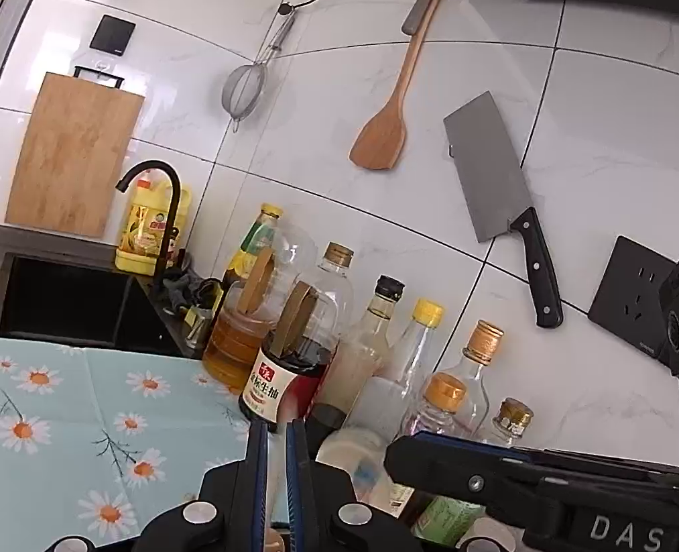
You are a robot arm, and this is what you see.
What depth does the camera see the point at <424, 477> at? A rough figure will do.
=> about 0.13 m
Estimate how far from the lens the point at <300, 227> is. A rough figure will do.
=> about 0.71 m
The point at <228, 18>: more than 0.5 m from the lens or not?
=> yep
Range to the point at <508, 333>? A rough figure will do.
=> about 0.42 m
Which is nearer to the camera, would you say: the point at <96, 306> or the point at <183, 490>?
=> the point at <183, 490>
